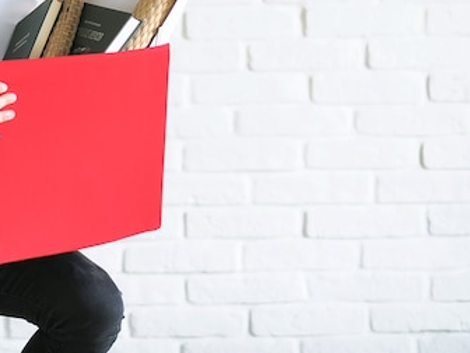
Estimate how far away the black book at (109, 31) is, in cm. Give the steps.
Opposite edges: (77, 26), (139, 26)
Actual span ≈ 10.0 cm
Span in the image = 139 - 77 = 62 px
Focal length ≈ 2000 px
Distance = focal length × actual span / span in the image = 2000 × 10.0 / 62 = 322.6 cm
